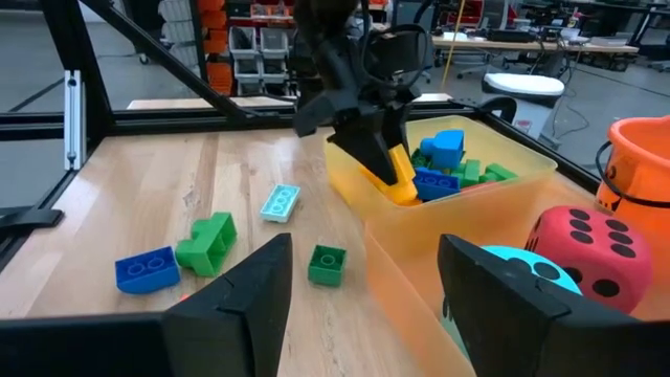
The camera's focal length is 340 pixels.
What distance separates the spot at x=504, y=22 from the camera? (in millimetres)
3708 mm, roughly.

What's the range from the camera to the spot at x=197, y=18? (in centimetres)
Roughly 219.6 cm.

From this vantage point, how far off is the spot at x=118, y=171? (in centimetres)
Around 47.1 cm.

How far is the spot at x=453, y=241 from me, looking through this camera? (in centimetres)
About 9.8 cm.

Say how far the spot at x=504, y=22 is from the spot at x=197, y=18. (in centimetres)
322.5 cm

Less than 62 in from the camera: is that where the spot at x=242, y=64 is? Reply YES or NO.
NO

